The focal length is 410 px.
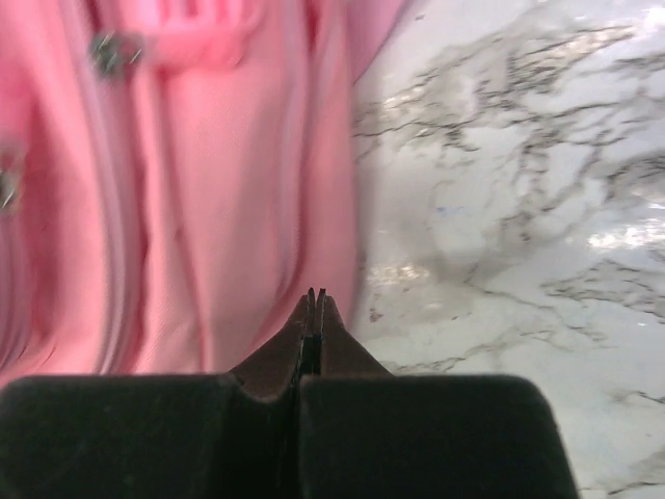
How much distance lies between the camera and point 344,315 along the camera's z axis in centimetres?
21.2

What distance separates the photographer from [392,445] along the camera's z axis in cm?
3.1

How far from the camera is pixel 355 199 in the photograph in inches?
7.55

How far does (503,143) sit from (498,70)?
0.029 metres

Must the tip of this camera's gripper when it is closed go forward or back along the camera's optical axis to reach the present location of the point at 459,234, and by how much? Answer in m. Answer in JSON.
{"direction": "forward", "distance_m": 0.035}

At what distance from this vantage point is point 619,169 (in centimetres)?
15.4

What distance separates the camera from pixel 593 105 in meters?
0.152

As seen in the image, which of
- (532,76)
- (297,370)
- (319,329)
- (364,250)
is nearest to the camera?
(297,370)

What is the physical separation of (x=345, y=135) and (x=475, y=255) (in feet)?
0.260

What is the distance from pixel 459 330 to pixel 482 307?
1.6 centimetres

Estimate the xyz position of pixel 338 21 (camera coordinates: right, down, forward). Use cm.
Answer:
(0.1, -9.4, 16.5)

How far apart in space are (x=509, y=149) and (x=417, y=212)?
47 millimetres

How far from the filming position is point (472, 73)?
0.164m

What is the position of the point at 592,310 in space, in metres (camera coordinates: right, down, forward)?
(0.109, 0.025, 0.171)

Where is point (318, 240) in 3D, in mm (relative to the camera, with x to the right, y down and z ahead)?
(-7, -5, 172)

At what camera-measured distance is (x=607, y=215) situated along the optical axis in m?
0.160

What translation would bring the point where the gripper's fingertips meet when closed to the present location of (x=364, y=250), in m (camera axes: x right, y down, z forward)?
(0.020, -0.020, 0.055)

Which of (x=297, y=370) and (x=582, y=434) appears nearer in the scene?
(x=297, y=370)

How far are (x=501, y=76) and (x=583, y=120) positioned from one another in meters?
0.035

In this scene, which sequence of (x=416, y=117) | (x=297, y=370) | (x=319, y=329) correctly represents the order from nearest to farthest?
1. (x=297, y=370)
2. (x=319, y=329)
3. (x=416, y=117)

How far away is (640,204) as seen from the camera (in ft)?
0.506

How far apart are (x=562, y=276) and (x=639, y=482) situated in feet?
0.341

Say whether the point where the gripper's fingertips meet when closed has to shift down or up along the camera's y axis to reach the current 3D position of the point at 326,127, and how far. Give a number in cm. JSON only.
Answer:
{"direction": "up", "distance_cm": 7.4}

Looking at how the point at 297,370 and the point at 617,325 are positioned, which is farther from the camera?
the point at 617,325

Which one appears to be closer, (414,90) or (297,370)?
(297,370)

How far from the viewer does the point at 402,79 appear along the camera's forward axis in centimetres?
17.5

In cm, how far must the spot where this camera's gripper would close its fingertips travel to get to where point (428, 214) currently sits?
7.2
